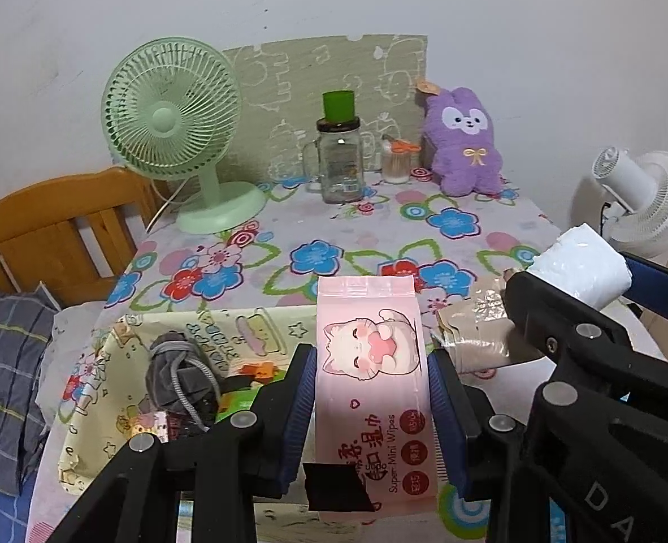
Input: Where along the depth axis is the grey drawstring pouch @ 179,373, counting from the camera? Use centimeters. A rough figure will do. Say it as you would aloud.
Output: Twenty-two centimetres.
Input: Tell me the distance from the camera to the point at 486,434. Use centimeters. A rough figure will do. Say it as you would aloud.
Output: Six centimetres.
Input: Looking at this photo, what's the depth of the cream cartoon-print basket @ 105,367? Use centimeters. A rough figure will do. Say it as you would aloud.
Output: Twenty-three centimetres.
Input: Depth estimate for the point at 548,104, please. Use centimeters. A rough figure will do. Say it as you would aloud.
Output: Sixty-two centimetres.
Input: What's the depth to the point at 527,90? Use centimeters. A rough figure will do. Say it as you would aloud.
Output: Sixty centimetres.
